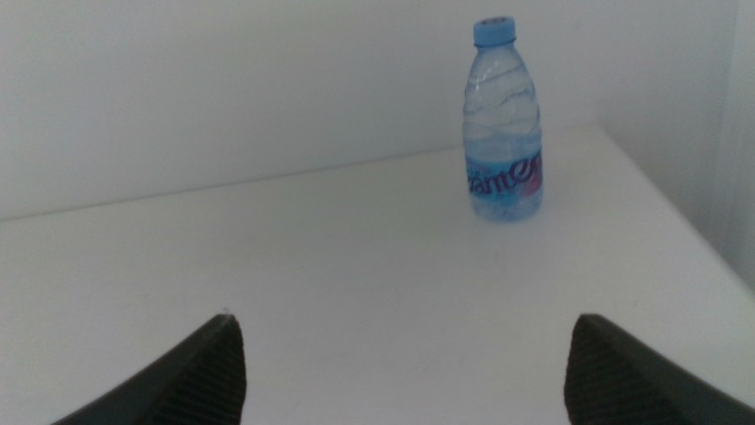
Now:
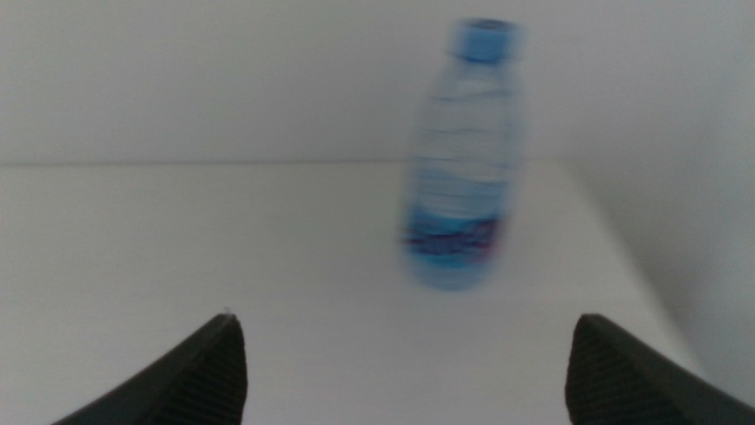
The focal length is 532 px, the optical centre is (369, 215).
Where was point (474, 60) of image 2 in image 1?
[494, 46]
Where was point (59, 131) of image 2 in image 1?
[208, 164]
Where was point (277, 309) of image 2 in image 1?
[384, 250]
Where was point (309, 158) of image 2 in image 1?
[390, 155]
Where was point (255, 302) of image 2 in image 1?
[367, 248]
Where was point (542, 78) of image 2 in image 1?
[566, 57]
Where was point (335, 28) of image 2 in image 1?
[396, 51]
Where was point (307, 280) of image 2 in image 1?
[402, 231]
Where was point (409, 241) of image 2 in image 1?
[473, 189]
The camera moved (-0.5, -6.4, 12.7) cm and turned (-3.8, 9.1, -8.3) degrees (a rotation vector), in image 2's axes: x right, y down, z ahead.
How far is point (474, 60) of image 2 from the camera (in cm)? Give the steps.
Same point in image 1: (494, 46)
Lens distortion: small
Corrected for the turn = (494, 46) rotated by (3.8, -9.1, 8.3) degrees = (435, 26)
Parallax in x = 435 − 474 = -39 px
Pixels from centre = 435 − 369 = 66 px
Depth = (focal length × move right − pixels from centre × move ahead) ÷ parallax = (532 × (-0.5) − 66 × 12.7) ÷ (-39) = (-266 − 838.2) ÷ (-39) = -1104.2 ÷ (-39) = 28.3 cm
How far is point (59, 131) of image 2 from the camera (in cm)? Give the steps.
Same point in image 1: (208, 164)
Lens distortion: small
Corrected for the turn = (208, 164) rotated by (3.8, -9.1, 8.3) degrees = (121, 93)
Parallax in x = 121 − 59 = 62 px
Pixels from centre = 121 − 369 = -248 px
Depth = (focal length × move right − pixels from centre × move ahead) ÷ parallax = (532 × (-0.5) − (-248) × 12.7) ÷ 62 = (-266 − (-3149.6)) ÷ 62 = 2883.6 ÷ 62 = 46.5 cm
